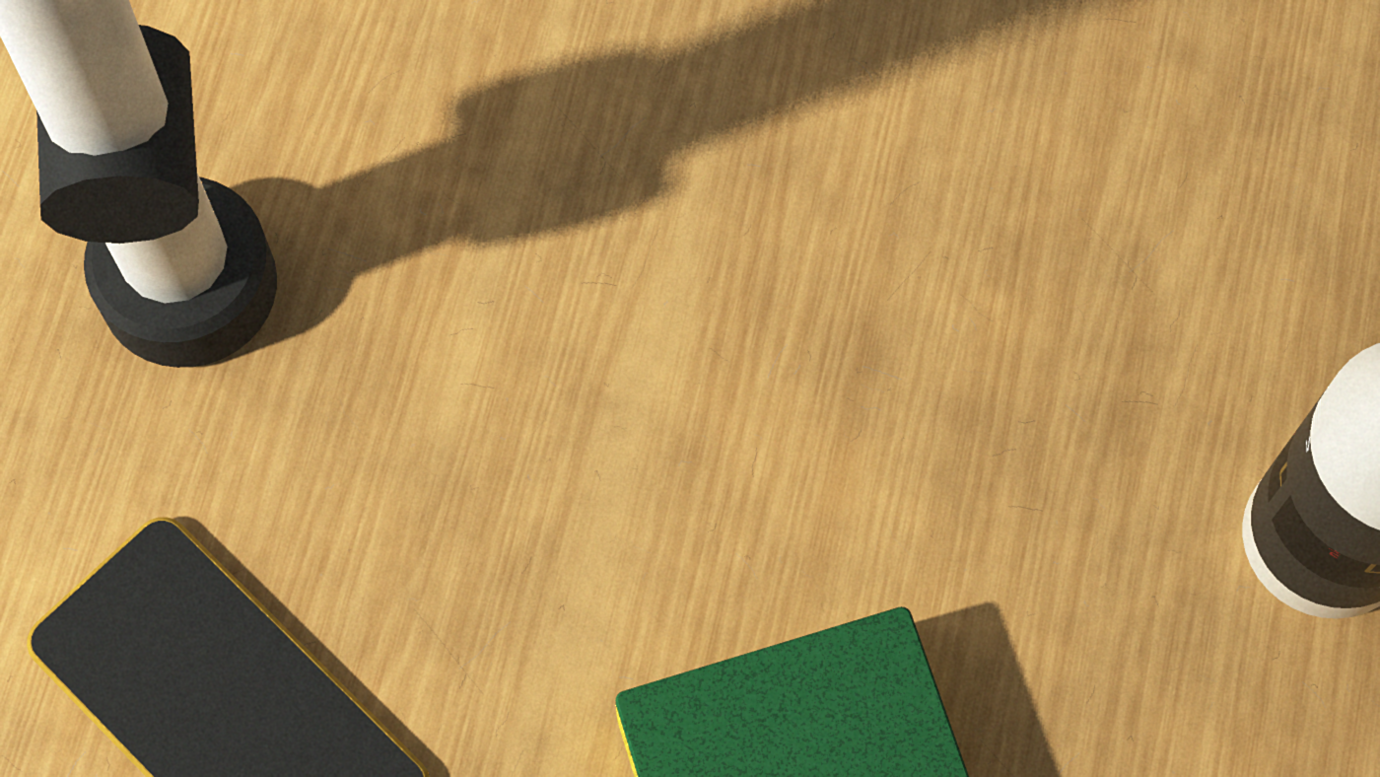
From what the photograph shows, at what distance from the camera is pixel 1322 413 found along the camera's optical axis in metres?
0.82

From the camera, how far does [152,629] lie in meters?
0.91

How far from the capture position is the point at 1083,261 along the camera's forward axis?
978mm

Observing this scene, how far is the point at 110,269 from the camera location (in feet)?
3.07

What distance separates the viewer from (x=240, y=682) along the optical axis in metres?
0.91

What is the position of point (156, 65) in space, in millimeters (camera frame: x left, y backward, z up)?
(182, -830, 110)

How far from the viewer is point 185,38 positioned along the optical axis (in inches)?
39.78

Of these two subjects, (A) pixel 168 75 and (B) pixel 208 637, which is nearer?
(A) pixel 168 75

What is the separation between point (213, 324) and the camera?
931mm

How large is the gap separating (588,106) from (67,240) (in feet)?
0.71

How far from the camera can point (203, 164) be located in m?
0.99

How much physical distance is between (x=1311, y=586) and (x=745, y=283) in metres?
0.25

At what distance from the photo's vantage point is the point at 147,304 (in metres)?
0.93

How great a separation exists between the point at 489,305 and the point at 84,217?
18.8 centimetres

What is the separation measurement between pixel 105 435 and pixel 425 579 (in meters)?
0.14

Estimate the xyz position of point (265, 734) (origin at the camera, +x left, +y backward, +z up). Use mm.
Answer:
(157, -901, -128)

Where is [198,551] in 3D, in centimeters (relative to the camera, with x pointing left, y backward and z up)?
(18.7, -92.5, -6.2)

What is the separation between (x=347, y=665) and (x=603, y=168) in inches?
8.96

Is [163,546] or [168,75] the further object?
[163,546]

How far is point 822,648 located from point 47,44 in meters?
0.35
